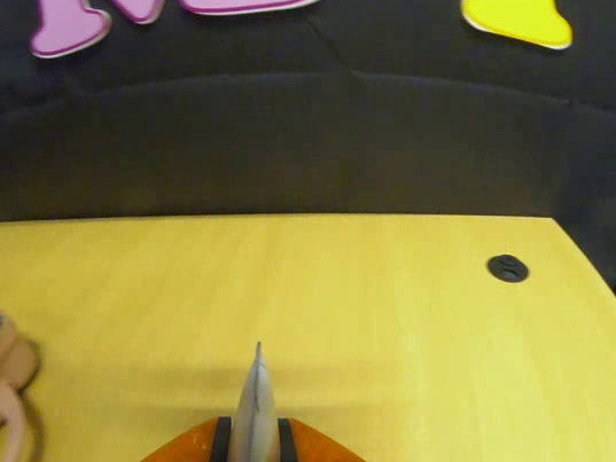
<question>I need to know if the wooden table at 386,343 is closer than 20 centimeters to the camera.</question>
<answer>No</answer>
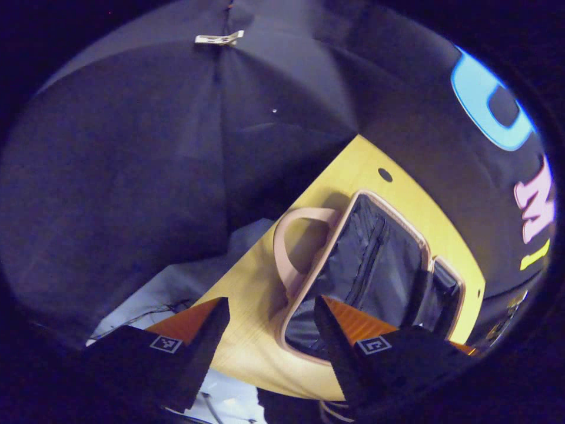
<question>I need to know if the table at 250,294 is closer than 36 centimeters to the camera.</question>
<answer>Yes</answer>
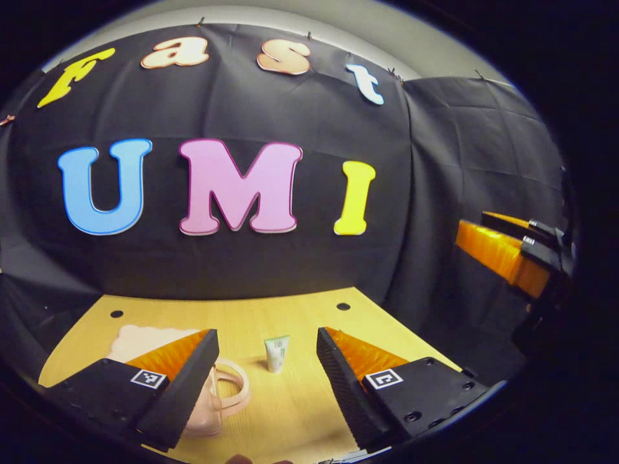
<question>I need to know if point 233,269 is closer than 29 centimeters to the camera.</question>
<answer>No</answer>
